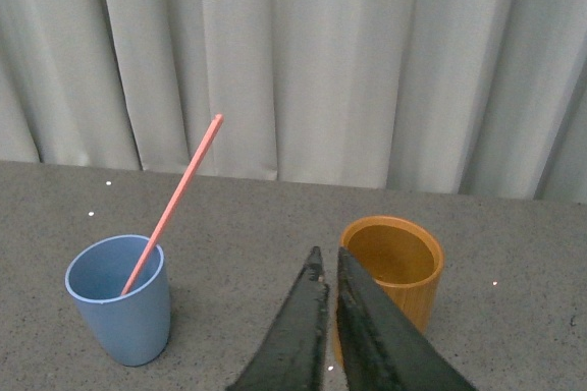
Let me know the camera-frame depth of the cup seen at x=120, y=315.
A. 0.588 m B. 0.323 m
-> B
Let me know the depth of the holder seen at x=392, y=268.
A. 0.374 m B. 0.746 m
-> A
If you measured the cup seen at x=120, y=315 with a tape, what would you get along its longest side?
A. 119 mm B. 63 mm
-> A
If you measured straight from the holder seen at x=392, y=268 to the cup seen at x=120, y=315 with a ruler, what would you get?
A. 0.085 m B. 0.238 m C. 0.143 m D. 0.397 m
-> B
